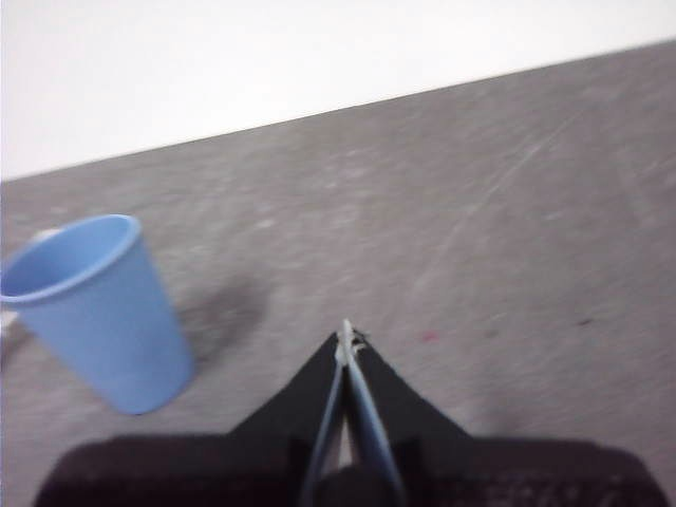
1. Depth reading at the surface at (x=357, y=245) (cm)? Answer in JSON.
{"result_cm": 39.4}
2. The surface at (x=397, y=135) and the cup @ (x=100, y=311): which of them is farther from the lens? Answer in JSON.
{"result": "surface at (x=397, y=135)"}
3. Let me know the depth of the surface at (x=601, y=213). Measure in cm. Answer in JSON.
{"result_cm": 34.5}
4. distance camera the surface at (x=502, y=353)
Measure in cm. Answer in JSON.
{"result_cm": 26.5}
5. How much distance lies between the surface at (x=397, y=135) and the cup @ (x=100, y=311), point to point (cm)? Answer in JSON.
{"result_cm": 41.0}
